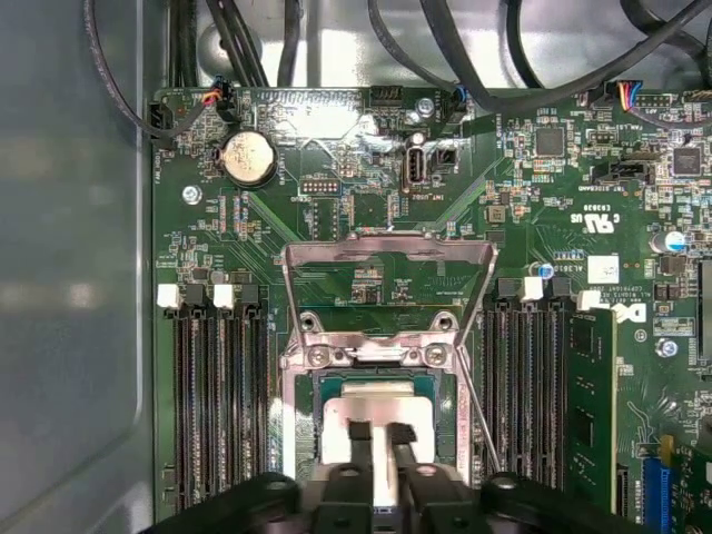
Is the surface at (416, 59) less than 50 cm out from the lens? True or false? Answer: true
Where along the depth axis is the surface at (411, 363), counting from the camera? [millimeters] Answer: 178 mm
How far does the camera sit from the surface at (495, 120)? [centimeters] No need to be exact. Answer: 18 cm
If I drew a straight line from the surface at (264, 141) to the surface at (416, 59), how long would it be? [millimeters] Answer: 80 mm
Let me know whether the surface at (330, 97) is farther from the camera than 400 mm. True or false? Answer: false
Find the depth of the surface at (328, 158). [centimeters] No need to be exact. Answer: 18 cm
